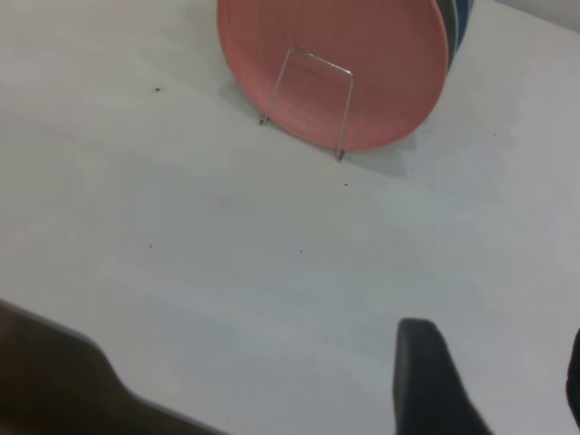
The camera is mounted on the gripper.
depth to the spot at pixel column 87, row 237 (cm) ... 45.5
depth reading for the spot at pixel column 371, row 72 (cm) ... 49.2
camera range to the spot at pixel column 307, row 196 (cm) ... 50.6
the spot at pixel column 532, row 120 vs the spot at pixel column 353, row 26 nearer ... spot at pixel column 353, row 26
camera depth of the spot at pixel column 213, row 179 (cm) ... 50.0
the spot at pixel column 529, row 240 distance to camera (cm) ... 51.6
